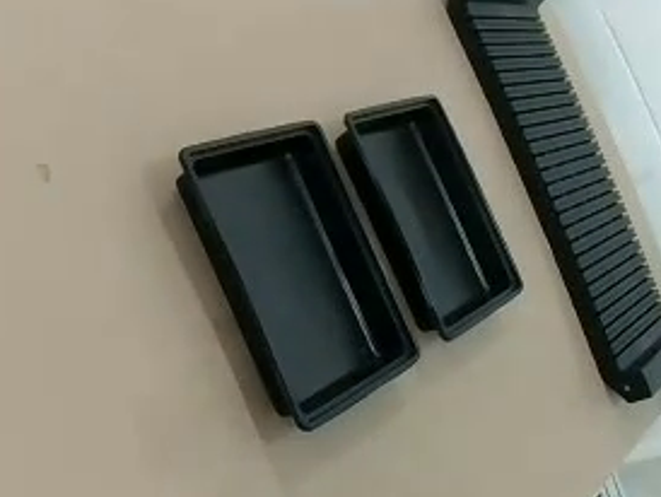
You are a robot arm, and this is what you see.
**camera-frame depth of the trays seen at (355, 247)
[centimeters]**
around 62.2 cm

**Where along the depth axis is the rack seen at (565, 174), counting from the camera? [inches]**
around 35.6 in

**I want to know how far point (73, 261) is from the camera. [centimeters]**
around 47.7 cm

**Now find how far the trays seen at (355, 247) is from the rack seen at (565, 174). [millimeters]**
around 373 mm

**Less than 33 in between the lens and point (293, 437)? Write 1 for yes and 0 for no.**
1

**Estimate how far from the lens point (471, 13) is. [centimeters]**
around 87.4 cm

